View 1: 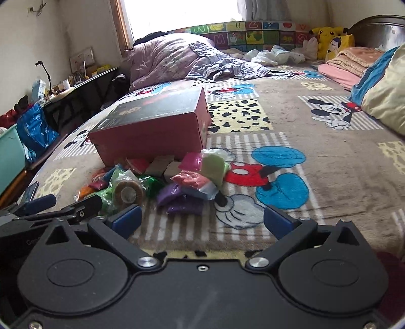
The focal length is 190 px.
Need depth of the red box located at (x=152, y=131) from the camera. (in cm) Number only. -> 38.9
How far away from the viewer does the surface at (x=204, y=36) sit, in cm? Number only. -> 151.1
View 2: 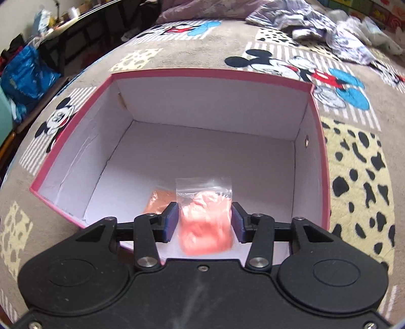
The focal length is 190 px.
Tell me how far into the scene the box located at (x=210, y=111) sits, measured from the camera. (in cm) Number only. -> 25.7
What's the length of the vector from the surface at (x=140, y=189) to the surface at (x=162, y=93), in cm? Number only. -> 13.7
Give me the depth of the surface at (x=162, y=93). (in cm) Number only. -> 25.1
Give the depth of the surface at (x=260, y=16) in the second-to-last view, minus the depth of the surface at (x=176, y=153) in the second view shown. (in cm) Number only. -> 103.1
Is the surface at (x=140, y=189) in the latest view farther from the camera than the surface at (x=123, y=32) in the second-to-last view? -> Nope.
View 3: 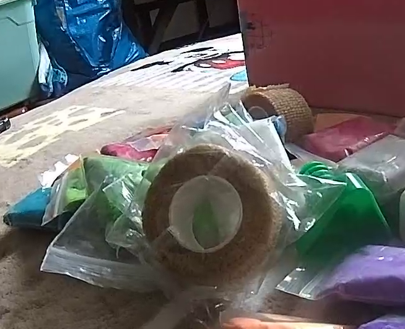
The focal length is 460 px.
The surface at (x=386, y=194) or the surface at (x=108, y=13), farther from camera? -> surface at (x=108, y=13)
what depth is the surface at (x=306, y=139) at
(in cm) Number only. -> 26.2
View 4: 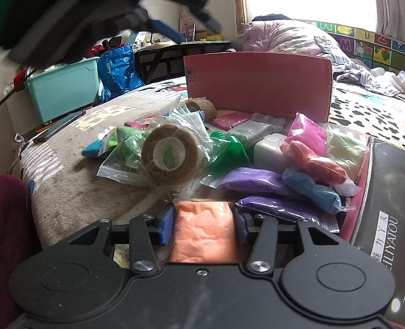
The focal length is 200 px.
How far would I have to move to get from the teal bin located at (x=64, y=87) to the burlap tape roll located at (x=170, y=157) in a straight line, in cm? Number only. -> 114.4
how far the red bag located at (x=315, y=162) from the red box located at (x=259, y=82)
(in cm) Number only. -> 22.0
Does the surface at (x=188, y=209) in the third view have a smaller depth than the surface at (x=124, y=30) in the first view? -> Yep.
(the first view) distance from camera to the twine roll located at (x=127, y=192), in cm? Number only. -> 30.7
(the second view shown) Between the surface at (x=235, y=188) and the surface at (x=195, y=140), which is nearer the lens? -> surface at (x=235, y=188)
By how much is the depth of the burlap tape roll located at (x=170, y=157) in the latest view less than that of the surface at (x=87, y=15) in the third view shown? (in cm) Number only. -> 112.3
